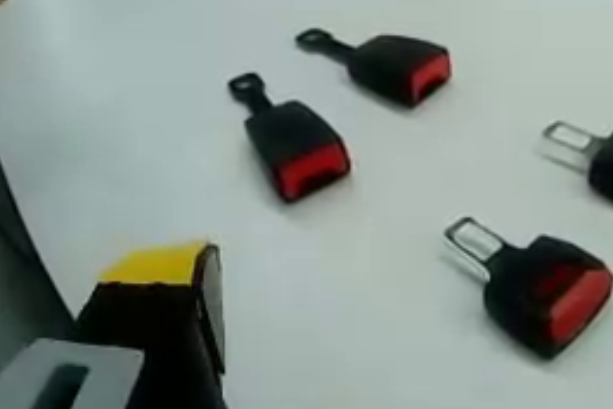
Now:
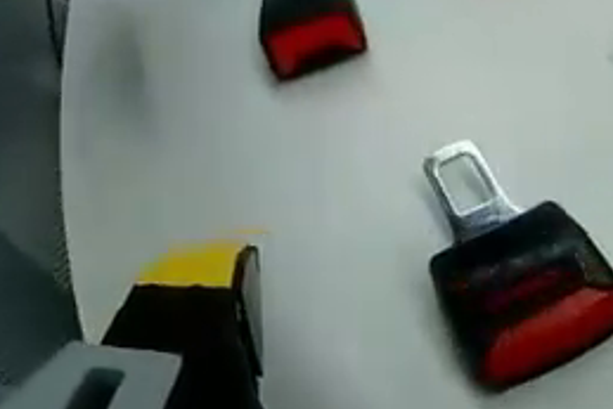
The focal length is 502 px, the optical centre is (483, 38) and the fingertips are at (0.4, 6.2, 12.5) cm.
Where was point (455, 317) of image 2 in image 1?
[509, 318]
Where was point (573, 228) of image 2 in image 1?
[566, 243]
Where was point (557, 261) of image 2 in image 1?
[566, 259]
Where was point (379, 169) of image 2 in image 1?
[401, 251]
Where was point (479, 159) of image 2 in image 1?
[479, 223]
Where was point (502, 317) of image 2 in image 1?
[548, 299]
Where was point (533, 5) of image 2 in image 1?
[461, 125]
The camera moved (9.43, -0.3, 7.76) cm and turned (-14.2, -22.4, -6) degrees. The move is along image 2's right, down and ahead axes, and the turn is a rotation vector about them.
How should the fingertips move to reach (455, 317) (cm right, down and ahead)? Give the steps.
Match in image 1: (509, 318)
Lens distortion: large, but it mostly cancels out here
Corrected for the turn = (509, 318) rotated by (14.2, 22.4, 6) degrees = (683, 199)
Shift in x = 683 - 455 = 228 px
Pixels from centre = 683 - 483 = 200 px
Depth = (focal length · move right - pixels from centre · move ahead) / shift = (502 · 9.43 - 200 · 7.76) / 228 = (4733.86 - 1552) / 228 = 3181.86 / 228 = 14.0 cm
Right of the camera ≈ -0.9 cm
Down from the camera ≈ 8.8 cm
From the fingertips = (right, down, depth) - fingertips = (-0.9, 8.8, 14.0) - (0.4, 6.2, 12.5) = (-1.3, 2.6, 1.5) cm
Between the fingers? no
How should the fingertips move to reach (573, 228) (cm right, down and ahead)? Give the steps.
Match in image 1: (566, 243)
Lens distortion: large, but it mostly cancels out here
Corrected for the turn = (566, 243) rotated by (14.2, 22.4, 6) degrees = (760, 145)
Shift in x = 760 - 573 = 187 px
Pixels from centre = 760 - 483 = 277 px
Depth = (focal length · move right - pixels from centre · move ahead) / shift = (502 · 9.43 - 277 · 7.76) / 187 = (4733.86 - 2149.52) / 187 = 2584.34 / 187 = 13.8 cm
Right of the camera ≈ 2.6 cm
Down from the camera ≈ 5.6 cm
From the fingertips = (right, down, depth) - fingertips = (2.6, 5.6, 13.8) - (0.4, 6.2, 12.5) = (2.2, -0.6, 1.3) cm
Between the fingers? maybe
